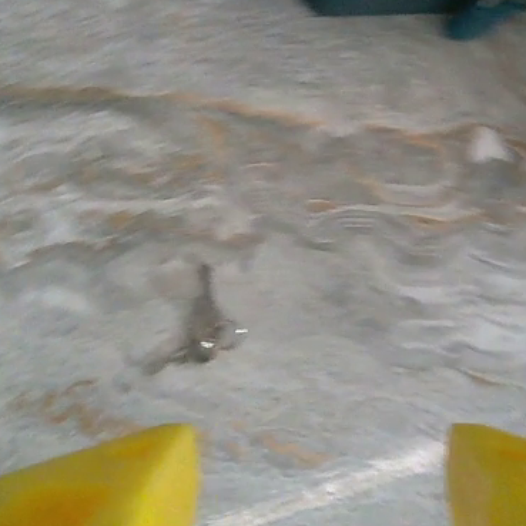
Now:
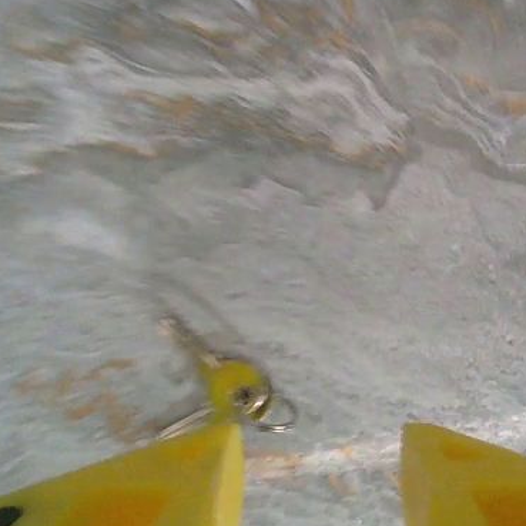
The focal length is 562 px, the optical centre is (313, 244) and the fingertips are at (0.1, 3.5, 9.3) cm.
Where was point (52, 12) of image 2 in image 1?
[37, 166]
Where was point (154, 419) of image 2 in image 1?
[111, 417]
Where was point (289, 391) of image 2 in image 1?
[197, 389]
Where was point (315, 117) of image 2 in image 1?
[203, 220]
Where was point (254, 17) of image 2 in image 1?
[162, 164]
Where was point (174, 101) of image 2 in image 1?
[116, 215]
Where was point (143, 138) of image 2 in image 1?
[97, 238]
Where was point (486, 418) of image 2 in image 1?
[321, 394]
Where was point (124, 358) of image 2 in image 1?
[89, 378]
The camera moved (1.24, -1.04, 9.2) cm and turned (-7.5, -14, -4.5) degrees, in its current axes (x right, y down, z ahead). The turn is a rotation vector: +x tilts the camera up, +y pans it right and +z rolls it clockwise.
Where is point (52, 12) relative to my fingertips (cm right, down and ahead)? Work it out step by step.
Same point in image 1: (37, 166)
Lens distortion: small
With the camera's turn undone = (37, 166) rotated by (7.5, 14, 4.5) degrees = (196, 83)
Shift in x = 196 - 52 = 144 px
Pixels from centre = 196 - 313 = -117 px
Depth = (focal length * move right - pixels from centre * move ahead) / shift = (562 * 1.24 - (-117) * 9.2) / 144 = (696.88 - (-1076.4)) / 144 = 1773.28 / 144 = 12.3 cm
Right of the camera = (x - centre x) * depth / focal length = (52 - 313) * 12.3 / 562 = -5.7 cm
Down from the camera = (y - centre y) * depth / focal length = (12 - 244) * 12.3 / 562 = -5.1 cm
Offset = (right, down, depth) - fingertips = (-5.7, -5.1, 12.3) - (0.1, 3.5, 9.3) = (-5.8, -8.6, 3.0) cm
If I closed now, would that point be between the fingertips? no
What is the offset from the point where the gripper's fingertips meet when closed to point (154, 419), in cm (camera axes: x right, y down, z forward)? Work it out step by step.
Same point in image 1: (111, 417)
Lens distortion: small
With the camera's turn undone = (111, 417) rotated by (7.5, 14, 4.5) degrees = (251, 322)
Shift in x = 251 - 154 = 97 px
Pixels from centre = 251 - 313 = -62 px
Depth = (focal length * move right - pixels from centre * move ahead) / shift = (562 * 1.24 - (-62) * 9.2) / 97 = (696.88 - (-570.4)) / 97 = 1267.28 / 97 = 13.1 cm
Right of the camera = (x - centre x) * depth / focal length = (154 - 313) * 13.1 / 562 = -3.7 cm
Down from the camera = (y - centre y) * depth / focal length = (419 - 244) * 13.1 / 562 = 4.1 cm
Offset = (right, down, depth) - fingertips = (-3.7, 4.1, 13.1) - (0.1, 3.5, 9.3) = (-3.8, 0.6, 3.8) cm
If I closed now, would that point be between the fingertips? no
